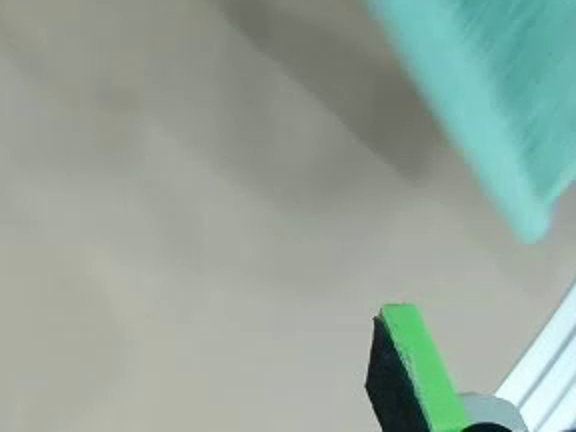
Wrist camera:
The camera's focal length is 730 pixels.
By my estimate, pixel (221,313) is 36.3 centimeters from the camera.
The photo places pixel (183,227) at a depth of 35.8 centimeters.
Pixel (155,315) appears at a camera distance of 35.6 centimeters.
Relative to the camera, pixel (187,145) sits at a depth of 35.6 centimeters.
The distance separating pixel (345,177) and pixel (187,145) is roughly 8.3 centimeters.
